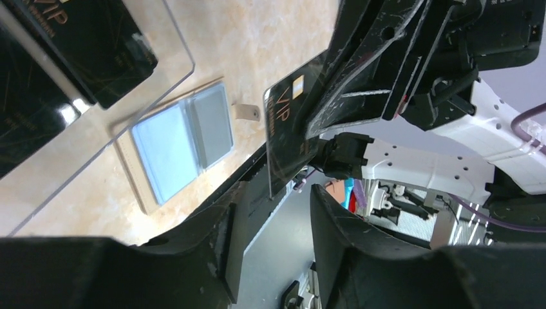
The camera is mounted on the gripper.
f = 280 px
<question>If the gripper shifted slightly left, as seen from its camera, would its distance to the dark card seen at (84, 30) become smaller or larger?</question>
<answer>smaller</answer>
<question>Suppose the black card seen at (38, 112) gets bumped leftward in the photo. Does that move it toward the centre?</question>
<answer>no</answer>
<question>From the camera's view, if a tape measure were pulled out from the dark card seen at (84, 30) to reach the gripper, which way would it extend, left or right?</question>
<answer>right</answer>
